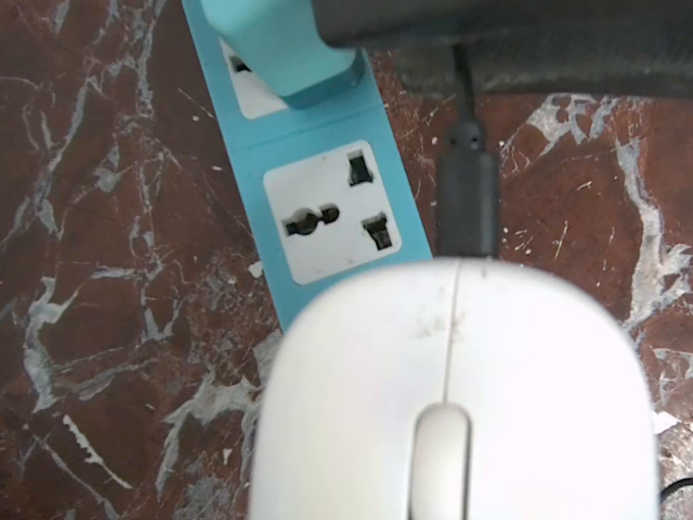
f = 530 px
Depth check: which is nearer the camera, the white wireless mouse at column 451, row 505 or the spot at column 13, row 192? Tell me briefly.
The closer one is the white wireless mouse at column 451, row 505.

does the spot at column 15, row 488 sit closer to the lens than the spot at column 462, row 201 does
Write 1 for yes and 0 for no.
0

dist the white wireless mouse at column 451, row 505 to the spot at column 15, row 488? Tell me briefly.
I'd say 18.6 cm.

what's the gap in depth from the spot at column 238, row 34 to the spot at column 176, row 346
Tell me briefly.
The spot at column 176, row 346 is farther by 6.6 cm.

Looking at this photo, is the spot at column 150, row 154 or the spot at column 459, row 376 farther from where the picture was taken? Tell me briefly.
I think the spot at column 150, row 154.

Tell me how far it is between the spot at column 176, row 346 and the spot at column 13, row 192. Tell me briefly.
approx 7.6 cm

